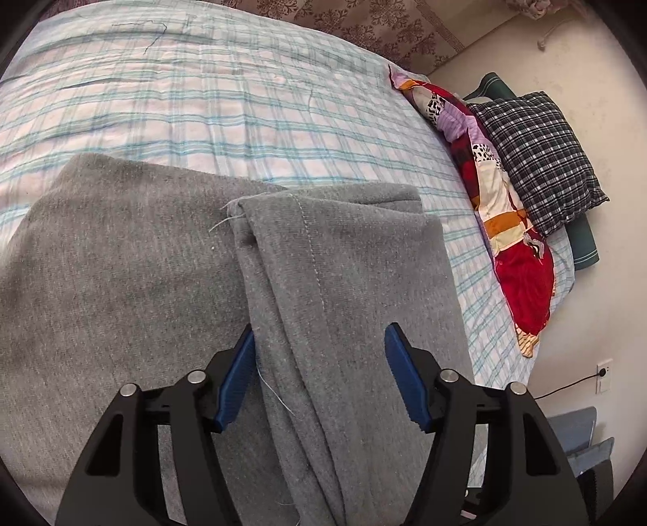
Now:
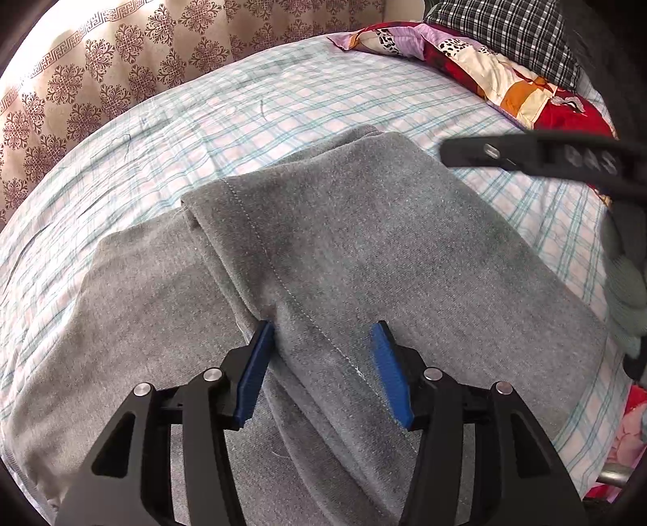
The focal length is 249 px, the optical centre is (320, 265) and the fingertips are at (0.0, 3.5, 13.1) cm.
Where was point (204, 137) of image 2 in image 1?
[246, 93]
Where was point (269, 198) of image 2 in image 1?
[335, 244]
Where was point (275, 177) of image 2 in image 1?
[347, 220]
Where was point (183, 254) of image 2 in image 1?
[195, 247]
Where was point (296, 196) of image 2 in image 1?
[359, 251]
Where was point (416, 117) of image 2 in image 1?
[425, 201]
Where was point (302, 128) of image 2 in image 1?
[341, 154]
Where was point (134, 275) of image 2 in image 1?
[118, 242]
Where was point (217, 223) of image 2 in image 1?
[284, 256]
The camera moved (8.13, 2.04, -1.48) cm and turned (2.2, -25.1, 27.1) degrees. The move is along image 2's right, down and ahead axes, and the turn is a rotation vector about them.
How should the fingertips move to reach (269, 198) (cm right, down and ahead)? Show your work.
Same point in image 1: (335, 244)
Lens distortion: small
Without the rotation = (335, 244) rotated by (-2.2, 25.1, -27.1) degrees = (439, 219)
Shift in x = 439 - 269 = 170 px
Pixels from centre = 439 - 320 = 119 px
Depth = (focal length * move right - pixels from centre * move ahead) / shift = (249 * 8.13 - 119 * (-1.48)) / 170 = (2024.37 - (-176.12)) / 170 = 2200.49 / 170 = 12.9 cm
Right of the camera: about -2.8 cm
Down from the camera: about -3.6 cm
From the fingertips = (right, down, depth) - fingertips = (-2.8, -3.6, 12.9) - (0.0, 3.5, 13.1) = (-2.8, -7.1, -0.2) cm
Would the fingertips close on that exact spot? no
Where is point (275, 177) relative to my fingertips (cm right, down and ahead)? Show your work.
Same point in image 1: (347, 220)
Lens distortion: small
Without the rotation = (347, 220) rotated by (-2.2, 25.1, -27.1) degrees = (439, 188)
Shift in x = 439 - 275 = 164 px
Pixels from centre = 439 - 320 = 119 px
Depth = (focal length * move right - pixels from centre * move ahead) / shift = (249 * 8.13 - 119 * (-1.48)) / 164 = (2024.37 - (-176.12)) / 164 = 2200.49 / 164 = 13.4 cm
Right of the camera: about -2.6 cm
Down from the camera: about -5.0 cm
From the fingertips = (right, down, depth) - fingertips = (-2.6, -5.0, 13.4) - (0.0, 3.5, 13.1) = (-2.6, -8.5, 0.3) cm
Would the fingertips close on that exact spot? no
